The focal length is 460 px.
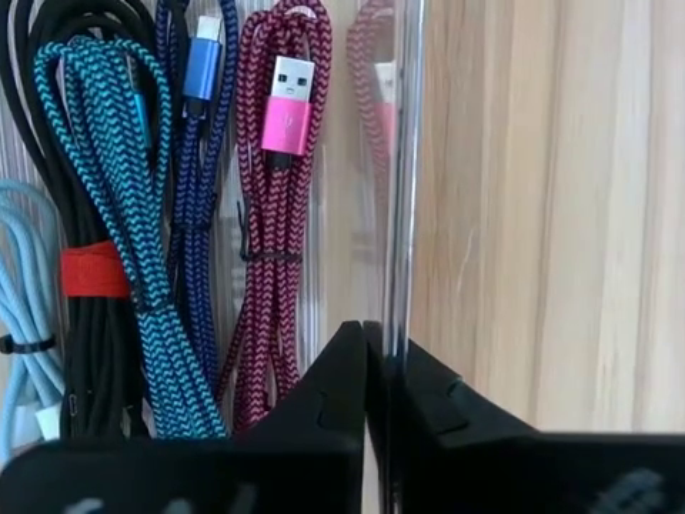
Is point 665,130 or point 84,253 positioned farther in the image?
point 665,130

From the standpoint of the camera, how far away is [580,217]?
0.175 m

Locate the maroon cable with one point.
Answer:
[278, 214]

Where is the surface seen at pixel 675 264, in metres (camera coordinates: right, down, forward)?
(0.125, 0.003, 0.178)

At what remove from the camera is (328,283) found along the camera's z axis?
0.582ft

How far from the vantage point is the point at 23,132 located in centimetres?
15.1

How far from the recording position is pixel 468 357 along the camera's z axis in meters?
0.183

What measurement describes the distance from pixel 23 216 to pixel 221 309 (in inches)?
3.15

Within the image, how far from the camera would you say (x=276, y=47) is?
0.151 m

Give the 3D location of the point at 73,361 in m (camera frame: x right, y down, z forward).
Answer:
(-0.093, 0.036, 0.155)

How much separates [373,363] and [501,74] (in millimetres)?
125

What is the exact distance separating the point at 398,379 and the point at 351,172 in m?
0.107

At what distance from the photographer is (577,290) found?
0.588 feet

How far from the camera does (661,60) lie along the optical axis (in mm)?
166

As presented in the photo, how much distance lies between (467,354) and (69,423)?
15.1 centimetres

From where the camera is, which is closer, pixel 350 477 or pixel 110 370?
pixel 350 477

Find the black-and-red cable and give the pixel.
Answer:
(86, 271)

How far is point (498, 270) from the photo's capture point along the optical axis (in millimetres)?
178

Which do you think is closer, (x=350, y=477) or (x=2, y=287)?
(x=350, y=477)
